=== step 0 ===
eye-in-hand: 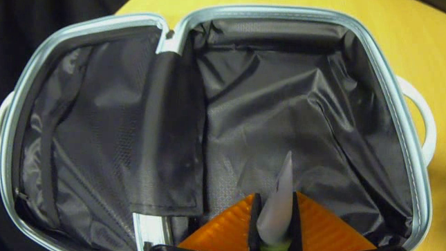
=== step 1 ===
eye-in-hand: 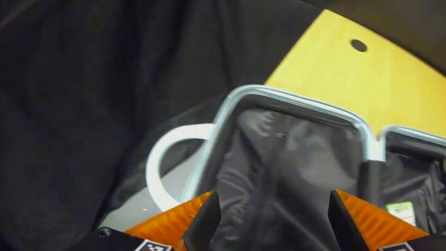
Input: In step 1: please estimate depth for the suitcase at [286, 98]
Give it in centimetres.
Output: 29.8cm
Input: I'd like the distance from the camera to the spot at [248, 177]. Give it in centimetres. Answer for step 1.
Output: 27.3cm
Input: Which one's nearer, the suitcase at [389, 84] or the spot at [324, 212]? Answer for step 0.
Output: The spot at [324, 212]
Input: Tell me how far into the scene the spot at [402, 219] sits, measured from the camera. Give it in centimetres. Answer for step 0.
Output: 13.3cm
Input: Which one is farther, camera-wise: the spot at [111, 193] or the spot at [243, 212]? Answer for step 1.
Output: The spot at [111, 193]
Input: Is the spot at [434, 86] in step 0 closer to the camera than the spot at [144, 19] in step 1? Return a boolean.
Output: True
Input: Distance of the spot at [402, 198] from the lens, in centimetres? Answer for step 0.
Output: 14.0cm
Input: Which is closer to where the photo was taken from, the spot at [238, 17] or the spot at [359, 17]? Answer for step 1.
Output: The spot at [359, 17]
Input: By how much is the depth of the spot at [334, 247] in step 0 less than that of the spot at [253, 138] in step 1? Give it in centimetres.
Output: 22.7cm
